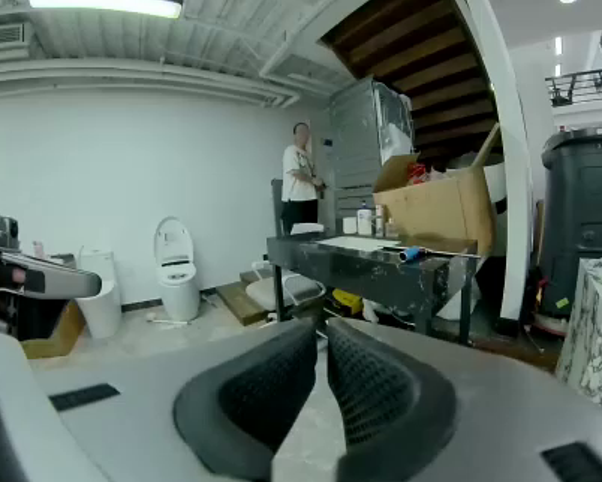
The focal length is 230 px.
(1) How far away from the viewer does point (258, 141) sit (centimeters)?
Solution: 297.6 centimeters
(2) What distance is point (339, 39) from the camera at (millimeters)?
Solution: 1734 millimeters
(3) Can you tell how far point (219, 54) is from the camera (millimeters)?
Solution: 2142 millimeters
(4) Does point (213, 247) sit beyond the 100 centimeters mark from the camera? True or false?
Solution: true
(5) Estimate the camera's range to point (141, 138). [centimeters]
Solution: 221.4 centimeters
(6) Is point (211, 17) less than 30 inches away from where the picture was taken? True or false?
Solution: false
